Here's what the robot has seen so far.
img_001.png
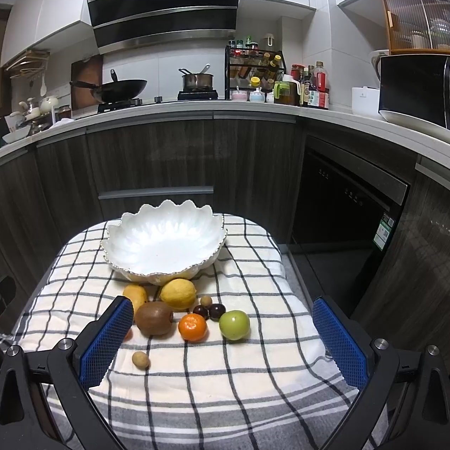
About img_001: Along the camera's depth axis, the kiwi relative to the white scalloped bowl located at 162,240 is closer.
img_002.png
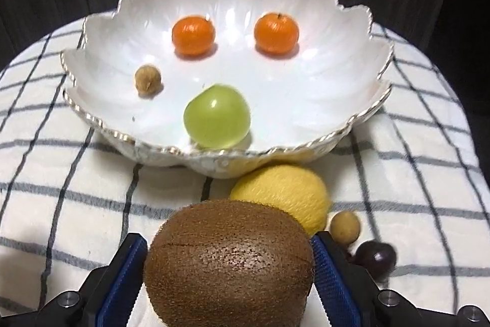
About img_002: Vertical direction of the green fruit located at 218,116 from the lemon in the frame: up
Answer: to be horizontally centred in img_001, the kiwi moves right.
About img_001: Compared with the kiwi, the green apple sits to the right in the photo.
